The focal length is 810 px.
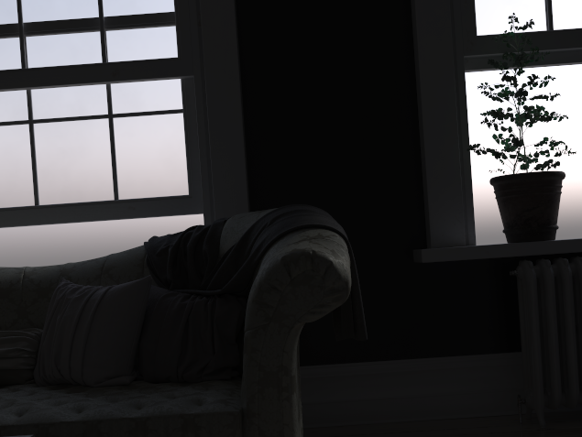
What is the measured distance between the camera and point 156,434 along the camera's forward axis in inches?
105

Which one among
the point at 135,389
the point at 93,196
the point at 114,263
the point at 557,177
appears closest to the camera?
the point at 135,389

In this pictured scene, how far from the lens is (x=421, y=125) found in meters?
4.31

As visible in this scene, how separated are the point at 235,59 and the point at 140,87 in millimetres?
539

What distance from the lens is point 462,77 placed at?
4285 mm

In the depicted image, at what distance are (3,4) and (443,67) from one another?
233cm

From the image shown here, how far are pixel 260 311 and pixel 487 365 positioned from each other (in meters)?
2.03

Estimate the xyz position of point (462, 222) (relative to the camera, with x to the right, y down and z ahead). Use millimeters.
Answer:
(888, 20, 4220)

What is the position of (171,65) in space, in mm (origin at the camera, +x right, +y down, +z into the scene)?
(-623, -798, 4304)

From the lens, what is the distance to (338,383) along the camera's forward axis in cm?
431

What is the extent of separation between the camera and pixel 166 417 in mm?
2690

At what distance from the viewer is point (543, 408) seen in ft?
12.9

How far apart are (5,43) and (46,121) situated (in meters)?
0.45

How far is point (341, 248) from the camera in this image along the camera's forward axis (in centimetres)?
287

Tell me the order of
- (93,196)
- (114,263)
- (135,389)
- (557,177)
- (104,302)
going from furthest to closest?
(93,196) > (557,177) > (114,263) > (104,302) > (135,389)

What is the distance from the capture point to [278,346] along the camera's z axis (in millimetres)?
2671

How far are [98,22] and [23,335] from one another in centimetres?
175

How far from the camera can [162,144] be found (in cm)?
437

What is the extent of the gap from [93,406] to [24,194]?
1888 mm

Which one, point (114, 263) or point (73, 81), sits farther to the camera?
point (73, 81)

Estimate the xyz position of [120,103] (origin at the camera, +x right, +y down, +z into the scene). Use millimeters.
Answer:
(-910, -614, 4380)

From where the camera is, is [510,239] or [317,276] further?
[510,239]

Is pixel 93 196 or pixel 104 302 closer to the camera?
pixel 104 302
